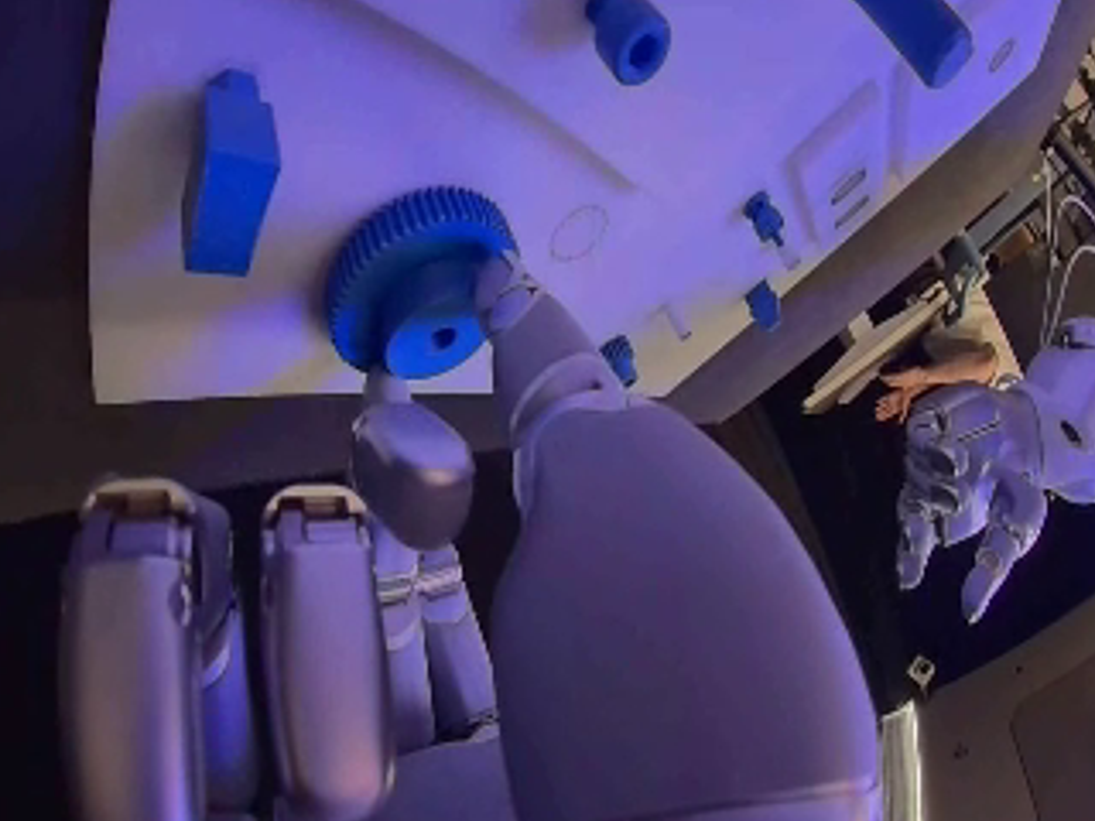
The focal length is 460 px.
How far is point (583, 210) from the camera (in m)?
0.14
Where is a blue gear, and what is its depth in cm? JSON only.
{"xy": [402, 289], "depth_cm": 11.5}
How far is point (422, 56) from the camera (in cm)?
7.9
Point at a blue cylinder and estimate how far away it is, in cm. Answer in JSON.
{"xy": [631, 39], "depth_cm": 6.5}
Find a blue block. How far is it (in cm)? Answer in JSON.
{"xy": [230, 176], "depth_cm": 5.8}
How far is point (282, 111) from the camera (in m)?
0.07
